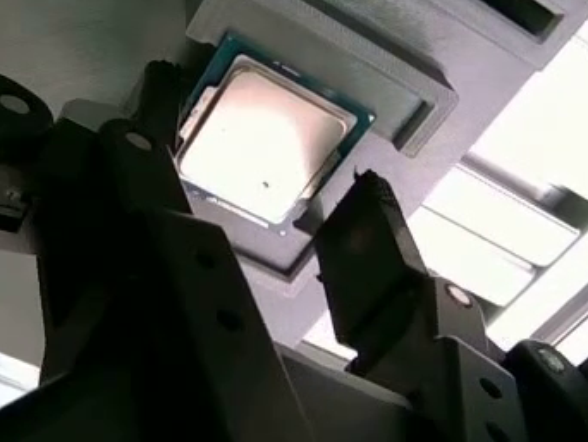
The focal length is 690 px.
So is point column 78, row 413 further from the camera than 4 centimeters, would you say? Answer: yes
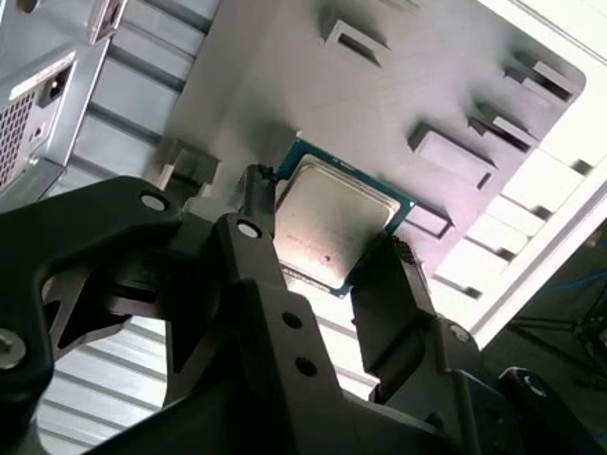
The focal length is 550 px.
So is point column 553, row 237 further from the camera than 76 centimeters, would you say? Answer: no
